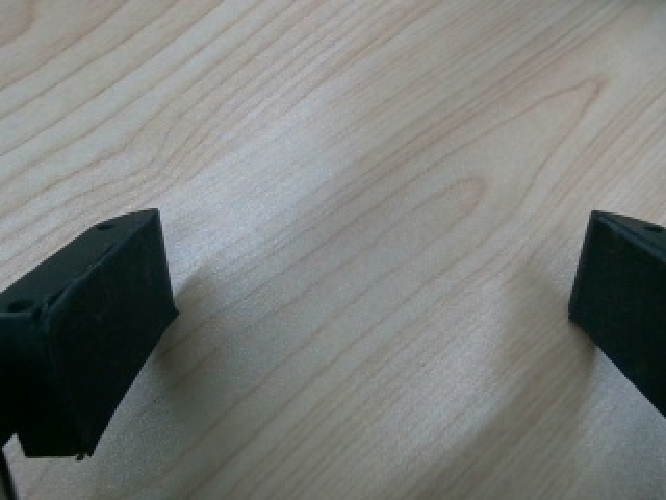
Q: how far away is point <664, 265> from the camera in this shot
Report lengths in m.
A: 0.062 m.
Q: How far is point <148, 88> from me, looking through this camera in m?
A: 0.121 m.
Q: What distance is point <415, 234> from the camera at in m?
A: 0.105 m.
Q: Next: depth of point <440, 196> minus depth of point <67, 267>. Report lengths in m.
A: 0.047 m.
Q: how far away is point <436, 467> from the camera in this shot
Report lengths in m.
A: 0.086 m.
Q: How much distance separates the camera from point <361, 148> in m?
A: 0.113 m.
